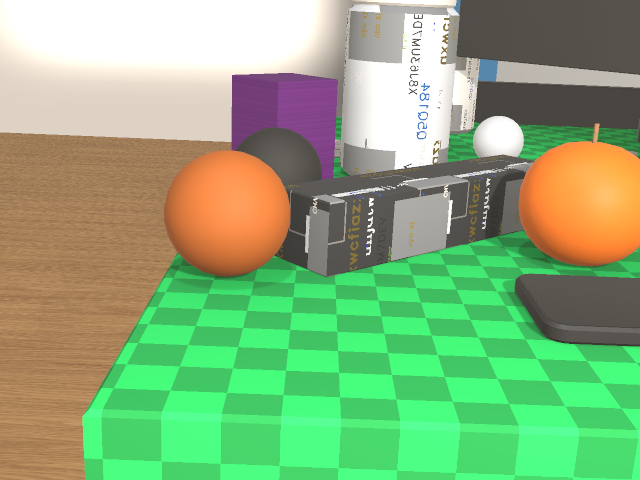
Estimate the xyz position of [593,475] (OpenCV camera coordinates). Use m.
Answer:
(0.091, 0.079, 0.275)

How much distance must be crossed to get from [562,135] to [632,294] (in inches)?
22.00

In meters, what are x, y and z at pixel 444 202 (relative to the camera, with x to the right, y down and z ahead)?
(0.069, -0.021, 0.454)

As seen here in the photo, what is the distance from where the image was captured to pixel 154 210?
3325 millimetres

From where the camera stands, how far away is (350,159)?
2.085ft

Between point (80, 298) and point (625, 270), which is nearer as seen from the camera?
point (625, 270)

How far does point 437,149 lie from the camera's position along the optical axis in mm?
627

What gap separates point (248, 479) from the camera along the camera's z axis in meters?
0.276

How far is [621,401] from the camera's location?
0.292 m

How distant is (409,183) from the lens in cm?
44.8

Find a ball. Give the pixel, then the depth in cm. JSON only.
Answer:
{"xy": [227, 213], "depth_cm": 37.1}

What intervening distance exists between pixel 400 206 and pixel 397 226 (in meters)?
0.011

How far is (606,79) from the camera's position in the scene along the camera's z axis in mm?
4555

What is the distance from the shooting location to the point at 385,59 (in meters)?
0.599

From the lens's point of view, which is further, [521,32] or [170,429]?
[521,32]

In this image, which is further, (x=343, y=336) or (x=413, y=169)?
(x=413, y=169)

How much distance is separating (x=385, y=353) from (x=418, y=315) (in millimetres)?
46

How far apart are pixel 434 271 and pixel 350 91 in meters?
0.240
